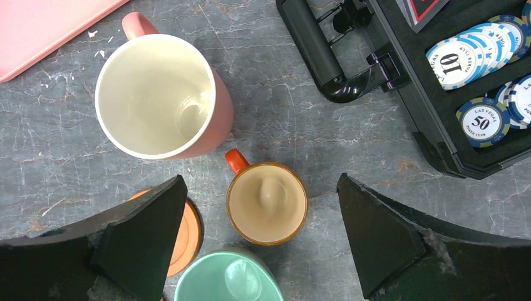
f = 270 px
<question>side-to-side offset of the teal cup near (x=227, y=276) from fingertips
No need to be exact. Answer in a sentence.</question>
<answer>With respect to the gripper tips, the lateral displacement of the teal cup near (x=227, y=276) is 3 cm left.</answer>
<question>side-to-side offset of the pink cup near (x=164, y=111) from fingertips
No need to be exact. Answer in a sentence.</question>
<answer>With respect to the gripper tips, the lateral displacement of the pink cup near (x=164, y=111) is 9 cm left.</answer>
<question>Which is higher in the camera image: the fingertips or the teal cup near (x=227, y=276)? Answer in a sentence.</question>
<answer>The fingertips are higher in the camera image.</answer>
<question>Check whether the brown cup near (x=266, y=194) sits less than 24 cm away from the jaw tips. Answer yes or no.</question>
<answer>Yes.</answer>
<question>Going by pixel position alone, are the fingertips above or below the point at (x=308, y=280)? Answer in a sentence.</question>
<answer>In the shot, the fingertips are above the point at (x=308, y=280).</answer>
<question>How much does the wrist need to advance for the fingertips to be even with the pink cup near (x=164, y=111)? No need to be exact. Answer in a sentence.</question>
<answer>Along where the gripper points, the separation between its tips and the pink cup near (x=164, y=111) is 11 cm.</answer>
